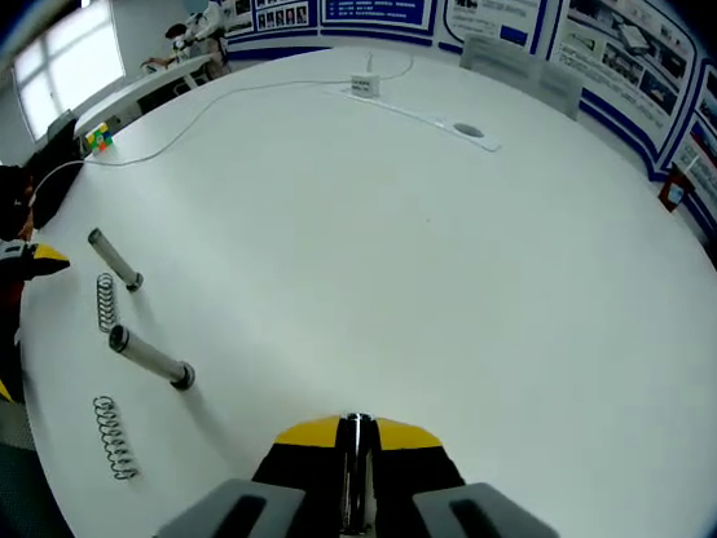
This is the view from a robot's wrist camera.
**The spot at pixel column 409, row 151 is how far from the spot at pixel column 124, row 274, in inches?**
approximately 10.7in

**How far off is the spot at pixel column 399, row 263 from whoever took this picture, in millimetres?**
approximately 171mm

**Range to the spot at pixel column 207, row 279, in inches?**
approximately 6.3in

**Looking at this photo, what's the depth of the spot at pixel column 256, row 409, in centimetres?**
approximately 11.5cm

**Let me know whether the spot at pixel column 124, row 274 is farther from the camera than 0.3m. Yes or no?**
no

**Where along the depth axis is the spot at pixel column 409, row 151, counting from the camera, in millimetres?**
approximately 256mm

